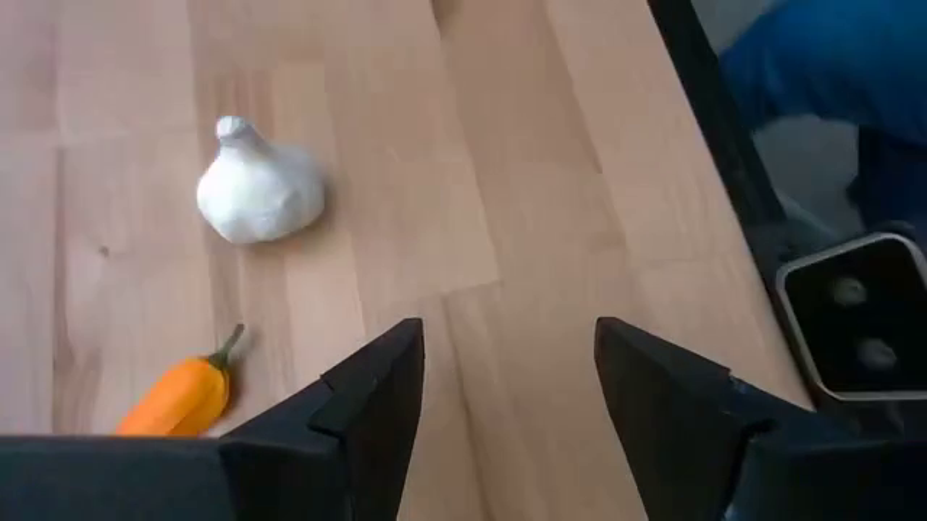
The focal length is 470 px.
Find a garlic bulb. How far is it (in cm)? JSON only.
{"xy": [262, 188], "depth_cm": 13.4}
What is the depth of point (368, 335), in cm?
14.9
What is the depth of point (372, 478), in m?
0.07
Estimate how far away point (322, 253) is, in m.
0.16
